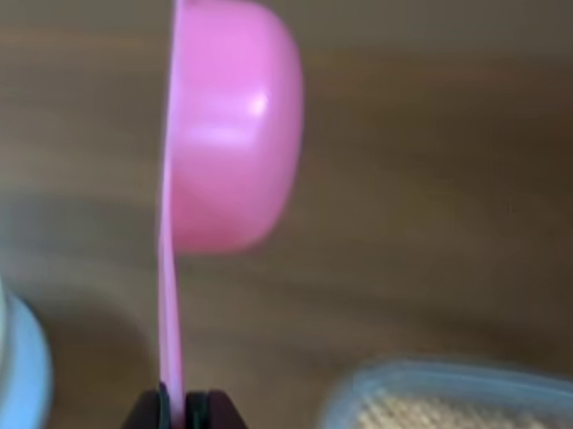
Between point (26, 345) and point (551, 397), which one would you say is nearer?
point (551, 397)

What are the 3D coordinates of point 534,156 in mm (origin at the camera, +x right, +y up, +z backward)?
(175, 42, -433)

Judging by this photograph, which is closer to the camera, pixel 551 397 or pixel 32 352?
pixel 551 397

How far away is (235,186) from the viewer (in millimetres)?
120

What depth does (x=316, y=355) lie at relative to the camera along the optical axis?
347mm

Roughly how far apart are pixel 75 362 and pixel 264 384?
0.120 meters

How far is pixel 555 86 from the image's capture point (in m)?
0.468

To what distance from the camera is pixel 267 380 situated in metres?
0.337

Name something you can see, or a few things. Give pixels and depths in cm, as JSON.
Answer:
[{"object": "bowl", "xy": [26, 402], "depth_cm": 29.5}, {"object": "tub", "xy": [462, 372], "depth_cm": 27.7}, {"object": "scoop", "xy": [232, 125], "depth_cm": 11.6}]

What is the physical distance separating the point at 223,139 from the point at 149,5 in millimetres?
397

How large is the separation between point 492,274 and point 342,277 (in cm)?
9.5

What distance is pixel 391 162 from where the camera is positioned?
16.67 inches

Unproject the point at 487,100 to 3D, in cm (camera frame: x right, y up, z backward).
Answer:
(15.2, 8.8, -45.8)

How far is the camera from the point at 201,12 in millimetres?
122

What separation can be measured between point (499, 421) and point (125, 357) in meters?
0.210

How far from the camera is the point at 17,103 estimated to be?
43.7 centimetres

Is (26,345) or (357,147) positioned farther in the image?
(357,147)

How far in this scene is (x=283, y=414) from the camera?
0.328 meters
